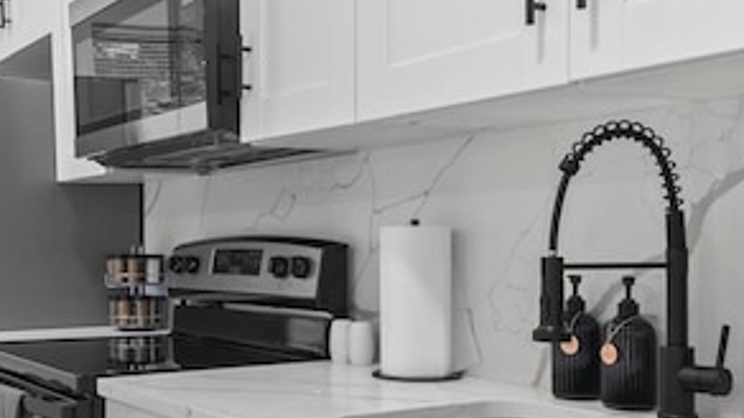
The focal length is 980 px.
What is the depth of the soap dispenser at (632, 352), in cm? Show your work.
Edge pixels: (628, 276), (628, 411)
Real size ≈ 20.8 cm
Size in the image = 411 - 276 = 135 px
Depth = focal length × real size / size in the image = 980 × 20.8 / 135 = 151.0 cm
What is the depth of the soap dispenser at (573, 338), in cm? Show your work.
Edge pixels: (578, 275), (574, 400)
Real size ≈ 20.9 cm
Size in the image = √((578 - 574)² + (400 - 275)²) = 125 px
Depth = focal length × real size / size in the image = 980 × 20.9 / 125 = 163.9 cm
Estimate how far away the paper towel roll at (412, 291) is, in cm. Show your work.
Edge pixels: (413, 222), (412, 380)
Real size ≈ 30.9 cm
Size in the image = √((413 - 412)² + (380 - 222)²) = 158 px
Depth = focal length × real size / size in the image = 980 × 30.9 / 158 = 191.7 cm
